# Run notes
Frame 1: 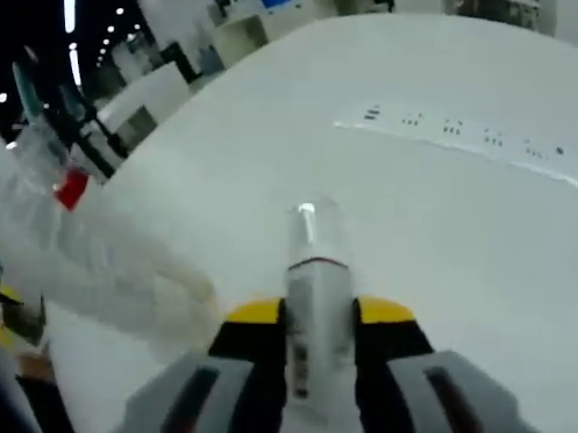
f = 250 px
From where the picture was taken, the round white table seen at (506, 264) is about 4.1 inches away.
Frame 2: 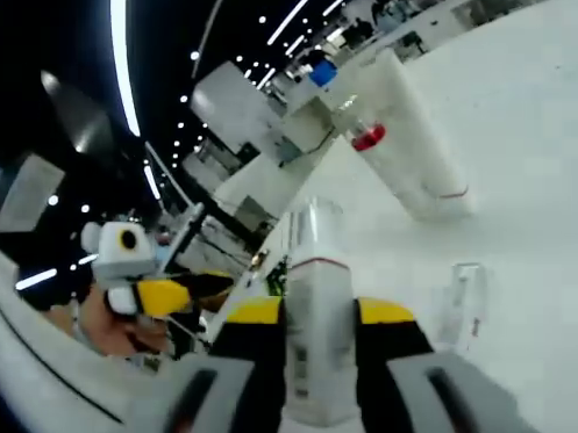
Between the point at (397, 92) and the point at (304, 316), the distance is 6.7 inches.
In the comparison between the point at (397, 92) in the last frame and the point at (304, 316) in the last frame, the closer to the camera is the point at (304, 316) in the last frame.
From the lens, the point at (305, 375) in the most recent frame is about 3.4 inches away.
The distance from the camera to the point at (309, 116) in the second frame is 139.9 inches.
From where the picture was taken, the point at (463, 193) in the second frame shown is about 7.6 inches away.
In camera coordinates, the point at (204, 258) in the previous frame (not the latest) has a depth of 8.1 inches.
